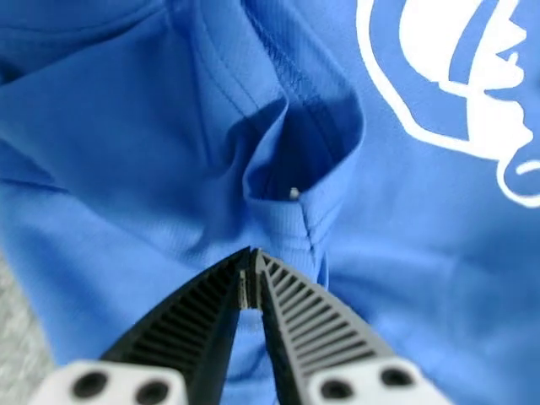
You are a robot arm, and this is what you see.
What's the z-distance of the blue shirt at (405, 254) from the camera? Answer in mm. Roughly 154 millimeters.
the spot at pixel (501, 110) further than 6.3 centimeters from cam yes
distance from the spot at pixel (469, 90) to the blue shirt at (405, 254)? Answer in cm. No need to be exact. Around 7 centimeters.
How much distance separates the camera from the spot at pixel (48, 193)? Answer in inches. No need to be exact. Roughly 5 inches.
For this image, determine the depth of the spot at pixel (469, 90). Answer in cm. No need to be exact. I'd say 14 centimeters.
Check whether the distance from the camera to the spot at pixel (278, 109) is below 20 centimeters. yes
